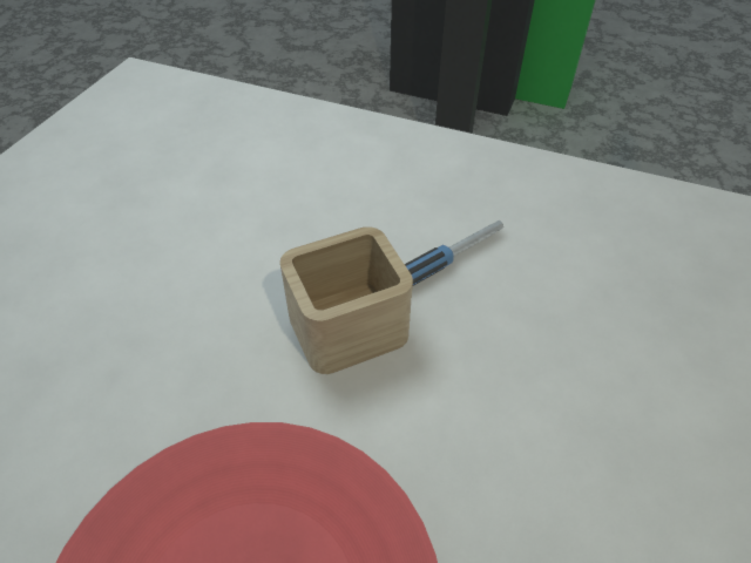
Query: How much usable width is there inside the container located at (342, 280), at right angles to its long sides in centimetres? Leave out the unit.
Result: 5.5
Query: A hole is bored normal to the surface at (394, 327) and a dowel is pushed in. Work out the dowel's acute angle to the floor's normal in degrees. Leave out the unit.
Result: 90
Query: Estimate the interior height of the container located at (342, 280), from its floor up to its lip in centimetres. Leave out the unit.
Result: 5.6
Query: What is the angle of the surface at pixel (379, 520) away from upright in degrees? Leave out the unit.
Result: 66
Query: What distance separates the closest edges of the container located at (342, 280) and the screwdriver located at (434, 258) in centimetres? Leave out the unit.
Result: 0.6
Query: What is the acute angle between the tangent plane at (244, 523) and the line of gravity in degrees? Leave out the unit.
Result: 90
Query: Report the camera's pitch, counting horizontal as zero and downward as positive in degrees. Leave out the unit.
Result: 49
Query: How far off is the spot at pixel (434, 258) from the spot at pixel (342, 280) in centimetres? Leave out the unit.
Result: 8.0
